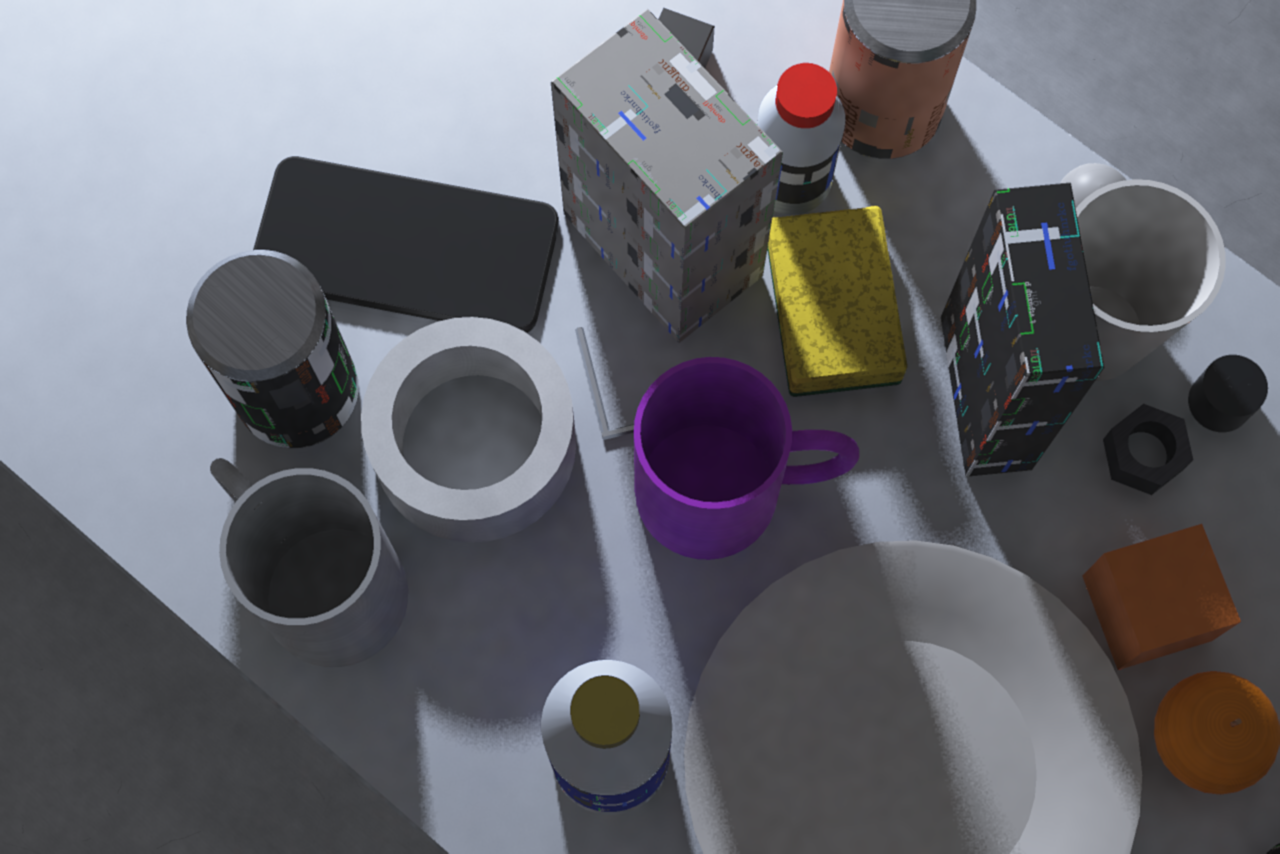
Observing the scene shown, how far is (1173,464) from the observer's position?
3.319 feet

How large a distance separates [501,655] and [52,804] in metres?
0.82

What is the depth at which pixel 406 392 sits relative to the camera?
3.322ft

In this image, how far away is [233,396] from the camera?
96.0 centimetres

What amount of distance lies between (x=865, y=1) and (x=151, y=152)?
0.40 meters

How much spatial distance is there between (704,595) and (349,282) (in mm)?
253

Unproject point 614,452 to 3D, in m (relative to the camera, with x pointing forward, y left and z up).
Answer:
(1.035, 0.013, -0.013)

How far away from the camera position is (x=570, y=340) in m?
1.05

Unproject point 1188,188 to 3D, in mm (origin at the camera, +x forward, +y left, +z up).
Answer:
(1838, -512, 223)

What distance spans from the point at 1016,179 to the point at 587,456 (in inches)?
11.11

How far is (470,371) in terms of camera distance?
104.1 cm

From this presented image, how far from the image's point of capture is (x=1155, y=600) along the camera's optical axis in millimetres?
960

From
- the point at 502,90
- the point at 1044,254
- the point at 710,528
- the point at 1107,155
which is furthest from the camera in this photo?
the point at 1107,155

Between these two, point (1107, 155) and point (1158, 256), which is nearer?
point (1158, 256)

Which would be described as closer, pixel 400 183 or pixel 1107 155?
pixel 400 183

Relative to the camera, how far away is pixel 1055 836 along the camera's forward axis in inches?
38.14

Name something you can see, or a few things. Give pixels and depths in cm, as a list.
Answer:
- cube [1160,596]: 96.0 cm
- mug [720,456]: 103.0 cm

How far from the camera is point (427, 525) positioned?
3.299ft
